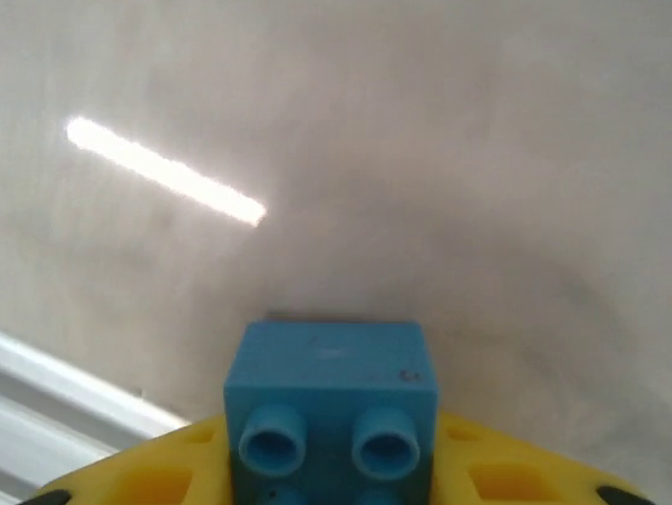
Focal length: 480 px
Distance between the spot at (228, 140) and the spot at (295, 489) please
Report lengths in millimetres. 57
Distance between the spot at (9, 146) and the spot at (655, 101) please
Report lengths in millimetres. 106
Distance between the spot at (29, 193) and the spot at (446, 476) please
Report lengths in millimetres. 86
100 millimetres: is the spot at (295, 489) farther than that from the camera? no
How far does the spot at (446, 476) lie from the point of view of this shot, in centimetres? 7
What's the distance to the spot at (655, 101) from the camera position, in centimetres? 7
